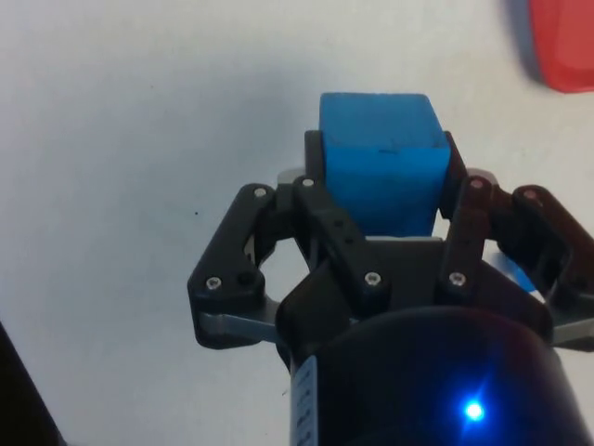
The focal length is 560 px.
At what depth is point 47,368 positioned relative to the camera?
517 millimetres

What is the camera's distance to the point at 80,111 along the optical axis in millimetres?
369

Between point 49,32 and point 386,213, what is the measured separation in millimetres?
251

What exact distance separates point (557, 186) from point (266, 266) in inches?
8.98

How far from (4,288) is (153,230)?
5.39 inches

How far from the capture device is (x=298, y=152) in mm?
394

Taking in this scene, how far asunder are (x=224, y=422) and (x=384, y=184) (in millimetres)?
448

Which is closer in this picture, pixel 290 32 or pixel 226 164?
pixel 290 32

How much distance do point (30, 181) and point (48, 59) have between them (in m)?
0.09

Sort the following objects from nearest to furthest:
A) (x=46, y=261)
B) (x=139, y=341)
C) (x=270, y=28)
(x=270, y=28)
(x=46, y=261)
(x=139, y=341)

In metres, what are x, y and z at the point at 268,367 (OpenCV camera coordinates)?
(-0.028, 0.126, 0.529)

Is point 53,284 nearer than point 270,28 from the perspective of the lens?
No

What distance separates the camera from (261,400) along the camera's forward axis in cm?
55.9

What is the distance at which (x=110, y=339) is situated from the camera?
0.50 m

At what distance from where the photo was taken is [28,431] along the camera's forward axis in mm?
572

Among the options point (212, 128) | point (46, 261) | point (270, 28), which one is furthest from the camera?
point (46, 261)

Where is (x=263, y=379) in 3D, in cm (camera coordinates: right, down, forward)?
(-3.4, 14.0, 53.9)

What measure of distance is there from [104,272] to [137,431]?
214 mm

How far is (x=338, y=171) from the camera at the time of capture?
192 mm

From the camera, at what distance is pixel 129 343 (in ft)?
1.65

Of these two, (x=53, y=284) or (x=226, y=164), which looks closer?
(x=226, y=164)

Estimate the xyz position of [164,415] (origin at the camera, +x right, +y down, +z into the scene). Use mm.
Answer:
(-134, 182, 566)

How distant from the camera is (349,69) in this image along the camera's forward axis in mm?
359
